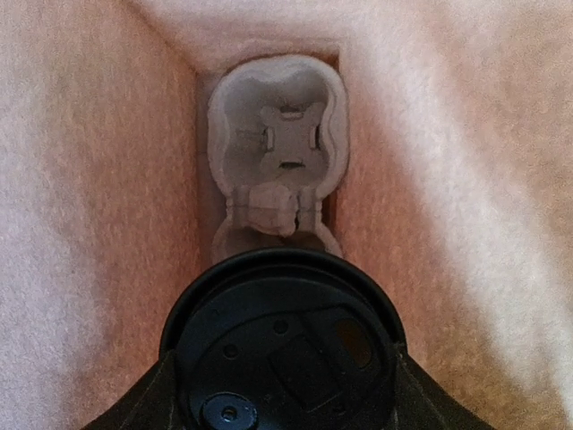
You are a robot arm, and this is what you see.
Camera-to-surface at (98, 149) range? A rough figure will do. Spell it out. ten centimetres
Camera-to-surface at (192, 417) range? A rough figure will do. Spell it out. seven centimetres
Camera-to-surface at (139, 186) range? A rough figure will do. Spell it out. fourteen centimetres
